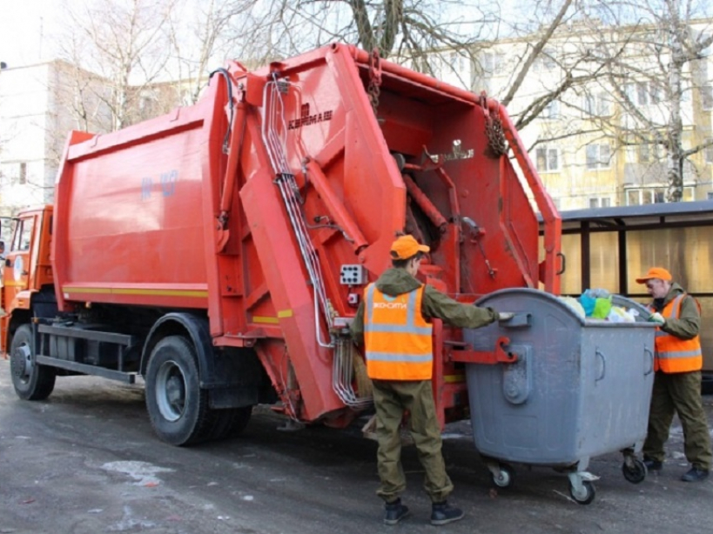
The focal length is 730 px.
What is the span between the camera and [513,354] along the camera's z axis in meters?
4.19

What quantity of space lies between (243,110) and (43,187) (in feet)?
66.8

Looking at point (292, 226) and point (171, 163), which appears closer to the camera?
point (292, 226)

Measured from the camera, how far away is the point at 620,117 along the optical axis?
15145 millimetres

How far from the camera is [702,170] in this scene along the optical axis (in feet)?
65.6

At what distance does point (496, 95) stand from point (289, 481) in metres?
10.5

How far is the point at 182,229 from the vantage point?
19.8 ft

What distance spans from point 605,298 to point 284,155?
2.39m

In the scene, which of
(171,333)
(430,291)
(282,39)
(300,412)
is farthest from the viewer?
(282,39)

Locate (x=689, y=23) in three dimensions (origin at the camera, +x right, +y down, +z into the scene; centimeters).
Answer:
(666, -487, 1454)

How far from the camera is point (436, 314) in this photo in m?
4.04

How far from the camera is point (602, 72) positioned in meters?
13.0

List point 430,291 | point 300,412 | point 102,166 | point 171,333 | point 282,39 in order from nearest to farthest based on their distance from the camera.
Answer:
point 430,291 < point 300,412 < point 171,333 < point 102,166 < point 282,39

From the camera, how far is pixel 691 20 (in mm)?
14738

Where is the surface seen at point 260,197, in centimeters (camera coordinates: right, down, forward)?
(-67, -48, 506)

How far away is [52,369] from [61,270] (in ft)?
3.93

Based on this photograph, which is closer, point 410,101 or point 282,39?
point 410,101

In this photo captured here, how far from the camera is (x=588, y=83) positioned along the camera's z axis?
1333 centimetres

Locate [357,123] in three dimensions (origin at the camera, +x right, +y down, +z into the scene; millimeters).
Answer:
(6, -918, 4629)

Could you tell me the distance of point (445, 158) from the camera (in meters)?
5.87

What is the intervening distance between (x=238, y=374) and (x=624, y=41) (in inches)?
403

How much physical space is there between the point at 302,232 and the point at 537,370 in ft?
5.88

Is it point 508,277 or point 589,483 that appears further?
point 508,277
